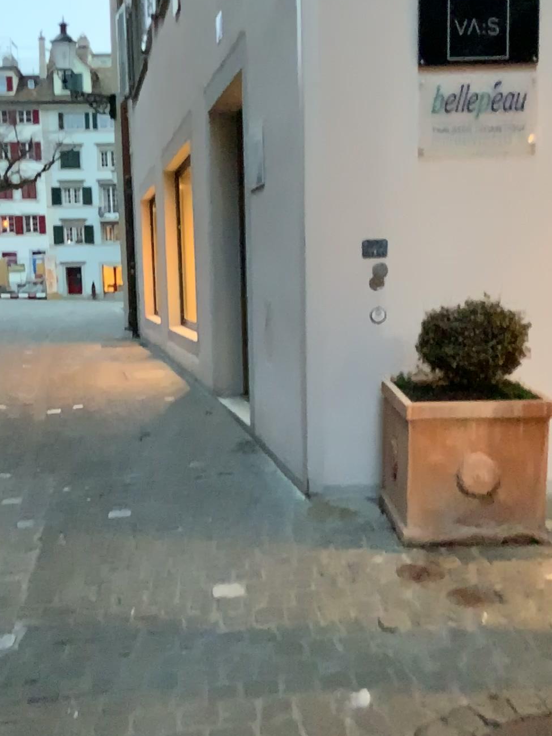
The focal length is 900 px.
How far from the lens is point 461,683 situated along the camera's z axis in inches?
94.1

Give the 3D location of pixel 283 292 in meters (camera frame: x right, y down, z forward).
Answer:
(0.03, -0.35, 4.17)

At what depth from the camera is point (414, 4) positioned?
3836 mm

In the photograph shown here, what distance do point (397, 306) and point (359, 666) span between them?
187 centimetres

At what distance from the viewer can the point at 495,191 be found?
12.9 ft

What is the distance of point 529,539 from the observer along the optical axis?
136 inches

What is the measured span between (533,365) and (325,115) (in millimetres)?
1421

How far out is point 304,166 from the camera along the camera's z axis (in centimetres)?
383

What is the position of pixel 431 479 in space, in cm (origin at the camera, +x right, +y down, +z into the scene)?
(59, 42, 339)

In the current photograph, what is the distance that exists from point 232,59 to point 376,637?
344 cm

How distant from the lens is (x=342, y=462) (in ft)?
13.1

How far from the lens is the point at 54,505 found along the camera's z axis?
157 inches

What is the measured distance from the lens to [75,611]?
114 inches

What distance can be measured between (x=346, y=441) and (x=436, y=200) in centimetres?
112

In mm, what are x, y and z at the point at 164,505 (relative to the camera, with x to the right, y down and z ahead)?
(-494, 609, 3949)

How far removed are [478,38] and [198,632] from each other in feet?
8.92

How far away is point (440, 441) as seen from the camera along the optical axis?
11.0 feet
